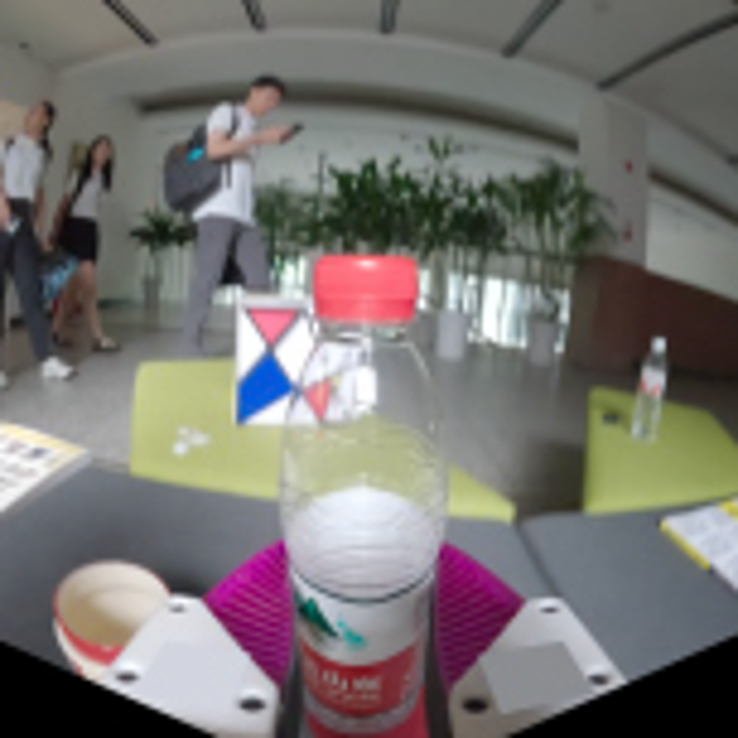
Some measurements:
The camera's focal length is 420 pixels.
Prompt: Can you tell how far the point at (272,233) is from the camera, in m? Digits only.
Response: 5.53

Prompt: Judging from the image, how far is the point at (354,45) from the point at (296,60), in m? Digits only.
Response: 0.72

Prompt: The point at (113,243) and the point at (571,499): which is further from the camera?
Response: point at (113,243)

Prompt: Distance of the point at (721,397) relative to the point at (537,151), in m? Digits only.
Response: 4.05

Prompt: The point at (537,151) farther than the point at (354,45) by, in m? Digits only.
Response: 1.90

